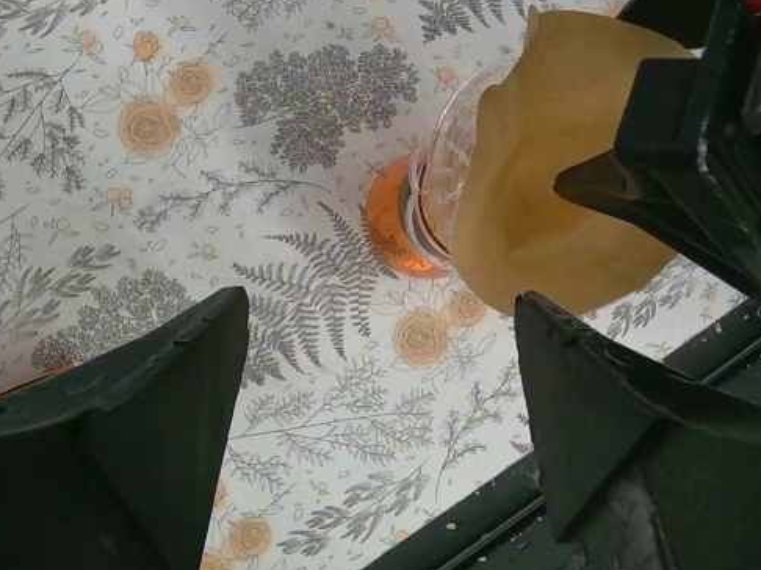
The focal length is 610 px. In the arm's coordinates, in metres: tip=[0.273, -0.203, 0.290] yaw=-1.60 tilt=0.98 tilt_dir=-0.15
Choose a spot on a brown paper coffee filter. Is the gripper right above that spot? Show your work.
Brown paper coffee filter: pixel (551, 118)
Spot straight below the gripper: (308, 289)
Offset right in the picture ≈ 0.058 m
Offset up in the picture ≈ 0.057 m
Picture right, in the arm's axes = (cos(yaw), sin(yaw)) = (cos(-1.60), sin(-1.60)) = (-0.029, -1.000)
Picture up, in the arm's axes = (-sin(yaw), cos(yaw)) = (1.000, -0.029)
Move = offset right · picture right + offset up · picture up = 0.058 · (-0.029, -1.000) + 0.057 · (1.000, -0.029) = (0.055, -0.060) m
New position = tip + move = (0.273, -0.203) + (0.055, -0.060) = (0.328, -0.263) m
Distance to move = √(0.055² + (-0.060)²) = 0.081 m
Lined up (within 0.02 m)? 0.081 ≥ 0.02, so no
